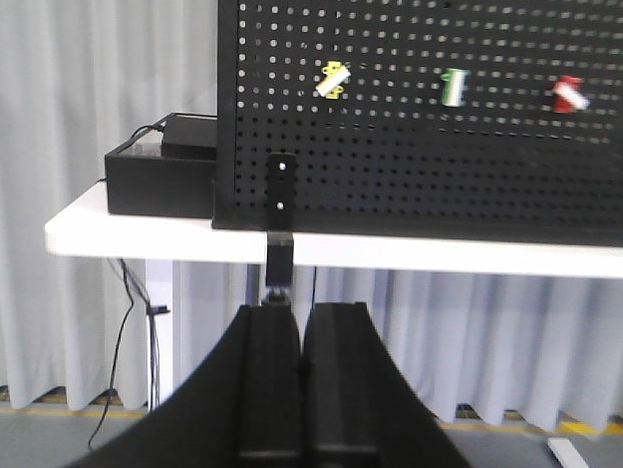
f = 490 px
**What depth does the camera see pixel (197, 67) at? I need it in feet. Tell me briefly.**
Pixel (197, 67) lies at roughly 3.8 feet from the camera.

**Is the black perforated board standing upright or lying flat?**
Standing upright

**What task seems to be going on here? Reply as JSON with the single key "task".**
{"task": "a robot or hand-held gripper working with small coloured items on a pegboard"}

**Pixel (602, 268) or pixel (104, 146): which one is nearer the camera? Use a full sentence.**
Of pixel (602, 268) and pixel (104, 146), nearest the camera position is pixel (602, 268).

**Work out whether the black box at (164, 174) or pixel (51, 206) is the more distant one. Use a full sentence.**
Measured from the camera, the farther of the black box at (164, 174) and pixel (51, 206) is pixel (51, 206).

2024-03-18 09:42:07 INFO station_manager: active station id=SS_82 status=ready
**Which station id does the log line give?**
The station id in the log line is SS_82.

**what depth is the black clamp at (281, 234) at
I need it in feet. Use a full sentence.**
Seen from the camera, the black clamp at (281, 234) lies at a depth of 1.8 feet.

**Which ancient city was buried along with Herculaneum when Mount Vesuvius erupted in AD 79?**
Pompeii was buried along with Herculaneum in that eruption.

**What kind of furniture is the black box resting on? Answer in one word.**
Table

